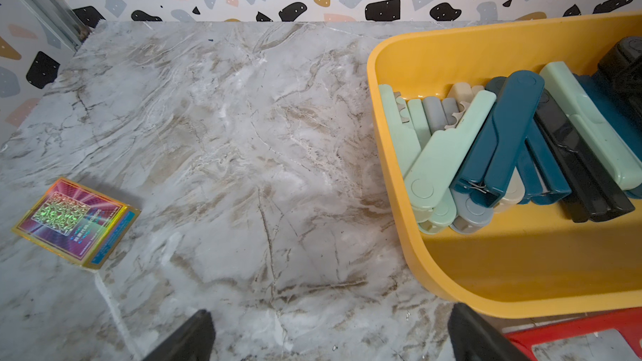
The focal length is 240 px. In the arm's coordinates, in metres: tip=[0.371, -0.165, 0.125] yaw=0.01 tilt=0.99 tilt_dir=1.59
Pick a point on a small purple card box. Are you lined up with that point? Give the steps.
Small purple card box: at (77, 221)
Where the gripper would land if lowered straight down: (327, 325)
Error right in the picture ≈ -0.235 m
Error up in the picture ≈ 0.080 m
Picture right, in the arm's axes = (cos(yaw), sin(yaw)) = (cos(0.01), sin(0.01)) = (1.000, 0.010)
Picture up, in the arm's axes = (-sin(yaw), cos(yaw)) = (-0.010, 1.000)
Move = error right × picture right + error up × picture up = -0.235 × (1.000, 0.010) + 0.080 × (-0.010, 1.000) = (-0.236, 0.078) m
Target = tip + move = (0.371, -0.165) + (-0.236, 0.078) = (0.135, -0.087) m
Length of the move = √((-0.236)² + 0.078²) = 0.249 m
Lined up (within 0.02 m)? 0.249 ≥ 0.02, so no
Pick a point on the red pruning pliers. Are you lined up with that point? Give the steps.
Red pruning pliers: at (597, 328)
Where the gripper would land if lowered straight down: (327, 325)
Error right in the picture ≈ 0.197 m
Error up in the picture ≈ -0.002 m
Picture right, in the arm's axes = (cos(yaw), sin(yaw)) = (cos(0.01), sin(0.01)) = (1.000, 0.010)
Picture up, in the arm's axes = (-sin(yaw), cos(yaw)) = (-0.010, 1.000)
Move = error right × picture right + error up × picture up = 0.197 × (1.000, 0.010) + (-0.002) × (-0.010, 1.000) = (0.197, 0.000) m
Target = tip + move = (0.371, -0.165) + (0.197, 0.000) = (0.568, -0.165) m
Length of the move = √(0.197² + 0.000²) = 0.197 m
Lined up (within 0.02 m)? 0.197 ≥ 0.02, so no
